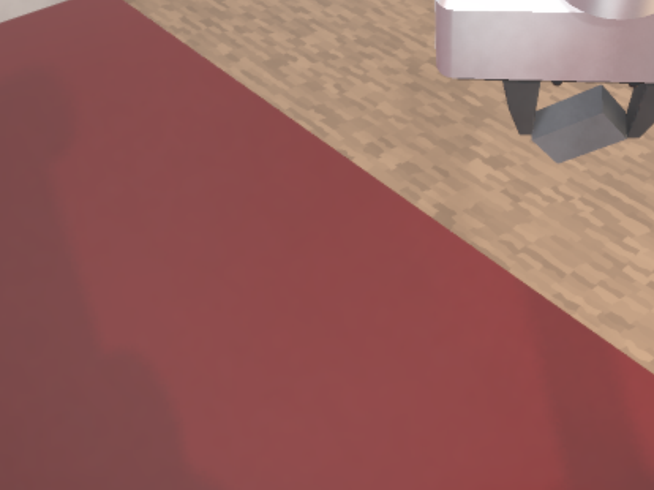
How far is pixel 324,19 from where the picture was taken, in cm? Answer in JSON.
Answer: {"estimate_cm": 259.6}
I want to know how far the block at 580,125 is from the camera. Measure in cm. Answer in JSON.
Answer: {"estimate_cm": 41.0}
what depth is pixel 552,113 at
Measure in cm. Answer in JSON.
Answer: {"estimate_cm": 42.3}
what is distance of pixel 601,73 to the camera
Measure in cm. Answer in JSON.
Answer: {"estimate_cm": 36.2}
